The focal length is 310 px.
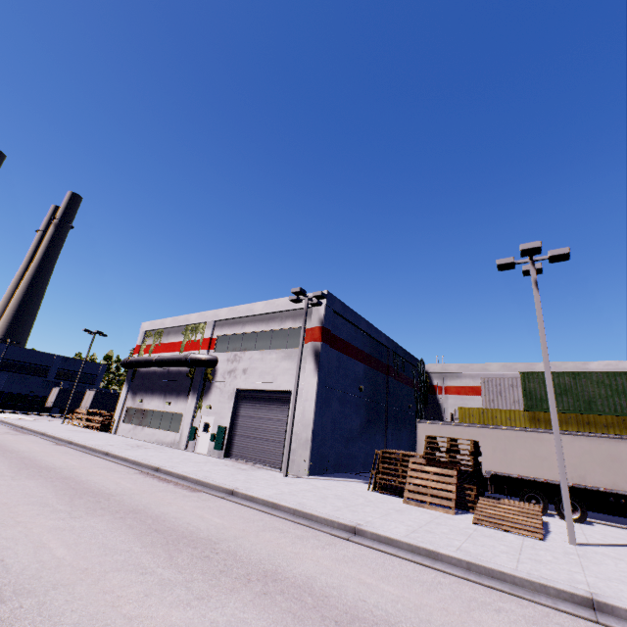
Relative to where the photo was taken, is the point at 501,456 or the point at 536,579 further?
the point at 501,456

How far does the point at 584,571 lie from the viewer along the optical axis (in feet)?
23.9

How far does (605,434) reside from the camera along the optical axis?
15875 mm

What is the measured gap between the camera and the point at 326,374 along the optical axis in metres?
19.4

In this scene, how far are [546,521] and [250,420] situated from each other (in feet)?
52.4

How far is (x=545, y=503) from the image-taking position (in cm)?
1350

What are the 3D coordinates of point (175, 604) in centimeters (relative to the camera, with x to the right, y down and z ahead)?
(-207, 438, 471)

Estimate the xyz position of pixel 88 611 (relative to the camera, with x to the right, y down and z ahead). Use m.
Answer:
(-3.10, 4.12, 4.33)

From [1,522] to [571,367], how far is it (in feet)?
126

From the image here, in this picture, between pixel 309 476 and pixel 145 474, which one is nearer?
pixel 145 474

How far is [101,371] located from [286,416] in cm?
6122

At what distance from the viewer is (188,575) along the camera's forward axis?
221 inches

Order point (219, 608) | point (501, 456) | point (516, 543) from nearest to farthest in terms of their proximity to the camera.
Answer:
point (219, 608) < point (516, 543) < point (501, 456)

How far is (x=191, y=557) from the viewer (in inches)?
248

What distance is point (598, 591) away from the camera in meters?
6.29

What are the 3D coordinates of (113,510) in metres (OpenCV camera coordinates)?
(-5.46, 5.38, 8.55)

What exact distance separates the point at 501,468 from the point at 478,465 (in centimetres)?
613

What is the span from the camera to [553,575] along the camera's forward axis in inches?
269

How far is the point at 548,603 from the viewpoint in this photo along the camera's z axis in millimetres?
5973

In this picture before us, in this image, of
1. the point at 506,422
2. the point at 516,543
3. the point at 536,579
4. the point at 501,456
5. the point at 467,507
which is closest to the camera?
the point at 536,579

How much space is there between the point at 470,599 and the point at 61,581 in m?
7.14

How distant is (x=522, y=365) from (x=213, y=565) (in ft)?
113

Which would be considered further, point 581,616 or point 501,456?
point 501,456
